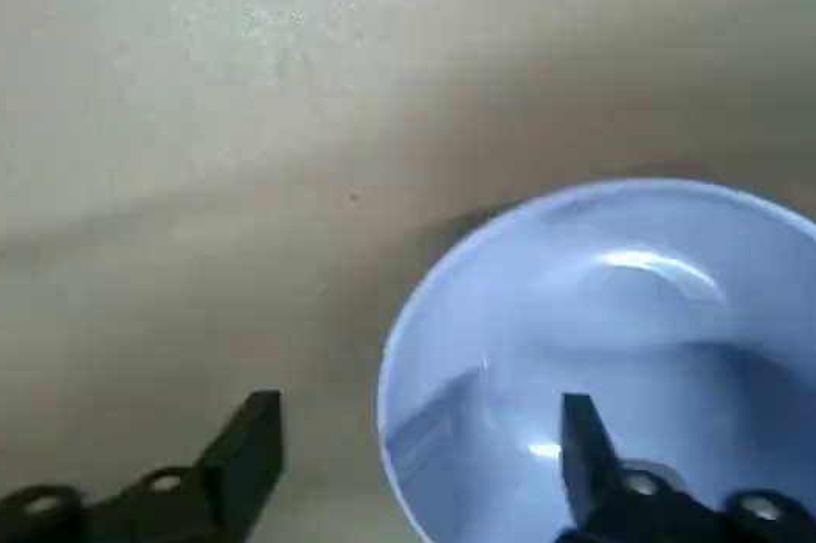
What move in the plane perpendicular to the gripper's axis makes the tool tip face the bowl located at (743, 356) head-on?
right by 3.8 in; up by 0.2 in
How far in front of the end effector tip, along its axis, is the bowl?
1.2 in
